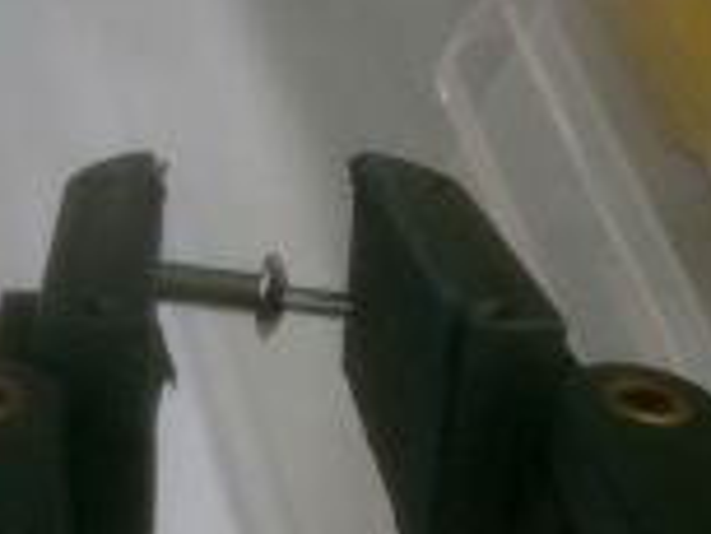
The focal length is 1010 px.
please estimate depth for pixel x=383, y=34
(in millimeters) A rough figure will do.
about 252 millimetres

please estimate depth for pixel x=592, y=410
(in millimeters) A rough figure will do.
about 74 millimetres

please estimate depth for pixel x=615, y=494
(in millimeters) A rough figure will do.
about 66 millimetres

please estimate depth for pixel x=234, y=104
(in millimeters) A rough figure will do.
about 236 millimetres

